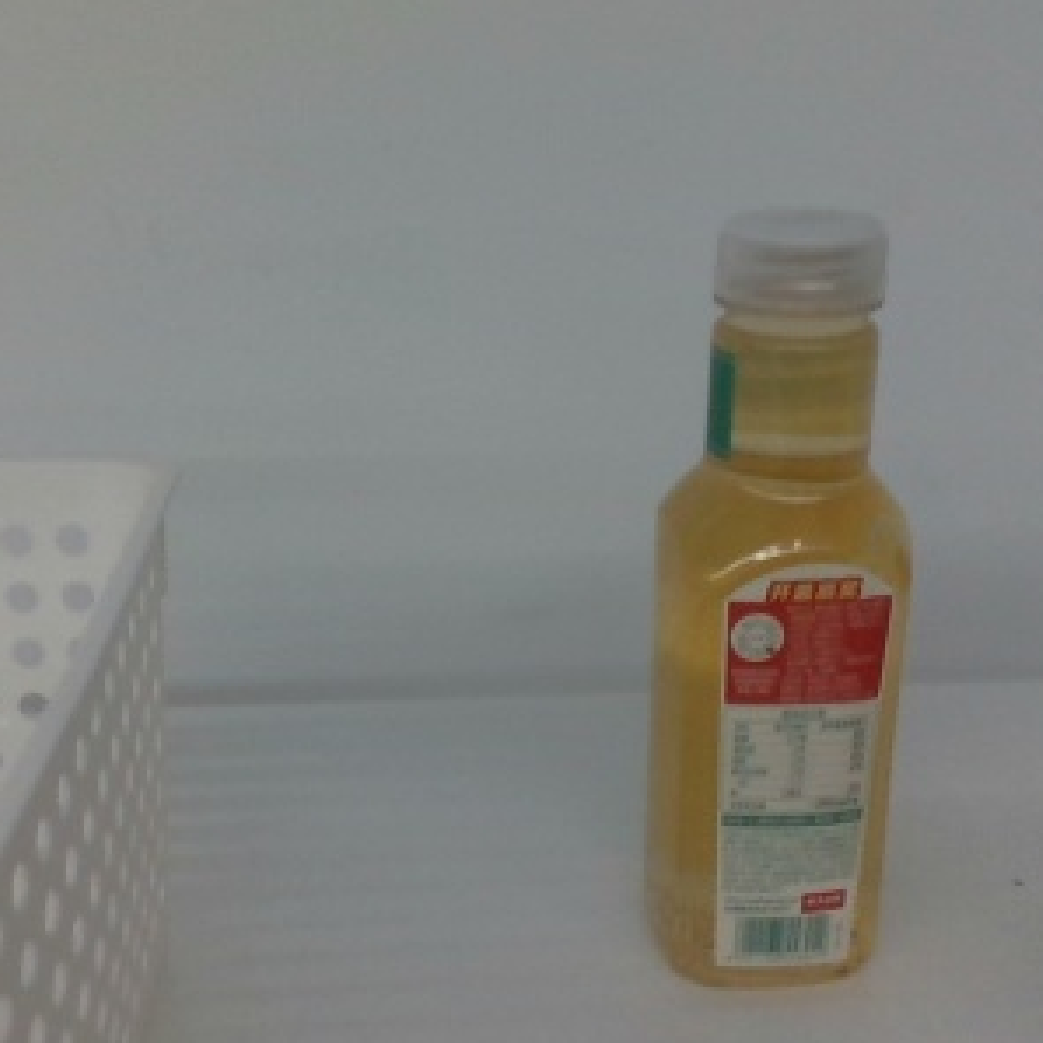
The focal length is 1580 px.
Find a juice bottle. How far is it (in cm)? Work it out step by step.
Location: (785, 561)
Edges: (660, 593), (908, 603)
Size in the image = √((908 − 660)² + (603 − 593)²) = 248 px
Actual size ≈ 6.1 cm
Distance = focal length × actual size ÷ size in the image = 1580 × 6.1 ÷ 248 = 38.9 cm
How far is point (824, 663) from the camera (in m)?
0.394
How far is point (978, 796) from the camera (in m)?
0.535
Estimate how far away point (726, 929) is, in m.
0.427
